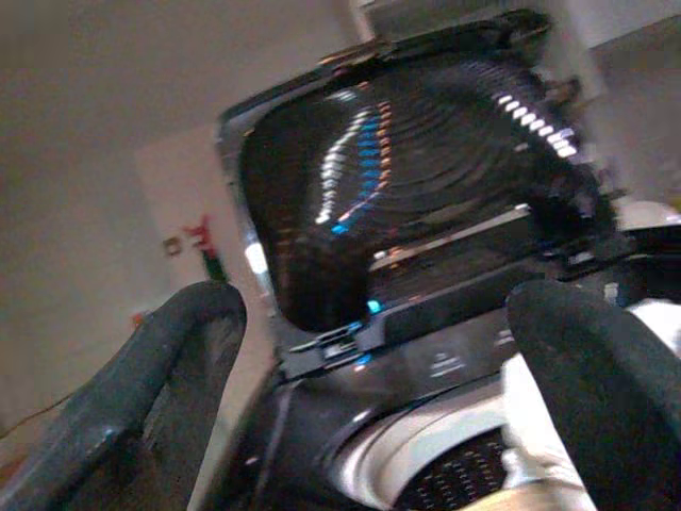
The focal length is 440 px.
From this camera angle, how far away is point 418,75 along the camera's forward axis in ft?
2.019

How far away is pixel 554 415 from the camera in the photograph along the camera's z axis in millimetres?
86

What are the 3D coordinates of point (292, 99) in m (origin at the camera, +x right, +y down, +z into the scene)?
(-0.077, -0.228, 0.626)

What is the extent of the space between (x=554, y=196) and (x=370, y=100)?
28.1 cm

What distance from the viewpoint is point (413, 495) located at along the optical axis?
57.3 cm

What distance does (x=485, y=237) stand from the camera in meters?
0.567

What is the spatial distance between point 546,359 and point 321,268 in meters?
0.469

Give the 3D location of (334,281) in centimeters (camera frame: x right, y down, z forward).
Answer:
(-1.3, 3.3, 55.2)

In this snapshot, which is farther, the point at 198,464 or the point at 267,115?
the point at 267,115

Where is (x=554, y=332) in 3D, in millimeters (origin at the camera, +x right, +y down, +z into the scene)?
(40, 15, 82)

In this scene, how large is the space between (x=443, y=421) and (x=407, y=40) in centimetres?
55.5

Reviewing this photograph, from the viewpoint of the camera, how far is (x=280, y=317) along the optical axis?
555 mm

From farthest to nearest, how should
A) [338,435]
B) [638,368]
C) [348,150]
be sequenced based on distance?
[348,150]
[338,435]
[638,368]

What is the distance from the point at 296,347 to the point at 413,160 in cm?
29.1

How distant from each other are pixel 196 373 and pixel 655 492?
73 mm

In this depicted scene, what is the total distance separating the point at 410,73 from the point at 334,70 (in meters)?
0.111

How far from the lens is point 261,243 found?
57.2 cm

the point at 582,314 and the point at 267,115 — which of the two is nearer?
the point at 582,314

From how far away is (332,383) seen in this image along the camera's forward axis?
542 mm

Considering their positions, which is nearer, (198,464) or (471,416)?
(198,464)

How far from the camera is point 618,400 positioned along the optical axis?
65 mm

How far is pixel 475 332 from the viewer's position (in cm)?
56.7

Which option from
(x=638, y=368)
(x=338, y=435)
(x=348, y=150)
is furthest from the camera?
(x=348, y=150)
